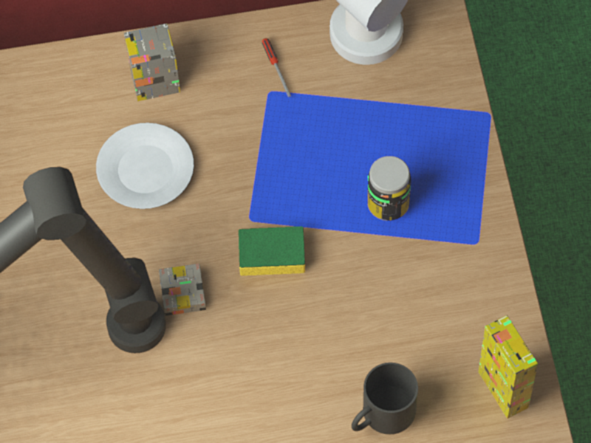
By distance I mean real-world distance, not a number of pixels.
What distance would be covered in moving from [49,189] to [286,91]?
75.7cm

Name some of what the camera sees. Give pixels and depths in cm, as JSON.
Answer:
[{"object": "box", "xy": [182, 289], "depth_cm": 342.0}, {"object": "mug", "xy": [388, 399], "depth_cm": 335.1}]

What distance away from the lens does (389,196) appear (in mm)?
3420

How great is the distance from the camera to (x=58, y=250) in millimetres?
3488

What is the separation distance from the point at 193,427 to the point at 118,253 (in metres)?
0.34

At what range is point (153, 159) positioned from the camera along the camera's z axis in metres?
3.56

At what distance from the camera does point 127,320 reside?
329.5 centimetres

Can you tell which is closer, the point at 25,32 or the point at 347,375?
the point at 347,375

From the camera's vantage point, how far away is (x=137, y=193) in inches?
138.93

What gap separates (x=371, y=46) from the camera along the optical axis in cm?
361.6

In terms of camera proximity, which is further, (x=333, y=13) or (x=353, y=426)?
(x=333, y=13)

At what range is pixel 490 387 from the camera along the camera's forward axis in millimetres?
3347

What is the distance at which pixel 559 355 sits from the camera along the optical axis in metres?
4.27

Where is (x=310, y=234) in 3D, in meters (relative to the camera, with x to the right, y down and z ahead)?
(0.025, 0.022, 3.493)

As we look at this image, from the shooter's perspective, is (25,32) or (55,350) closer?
(55,350)

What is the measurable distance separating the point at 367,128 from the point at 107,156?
0.45 metres

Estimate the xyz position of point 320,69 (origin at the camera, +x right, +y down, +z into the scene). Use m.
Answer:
(0.043, -0.264, 3.638)

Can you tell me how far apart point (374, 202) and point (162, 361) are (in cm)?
43.6
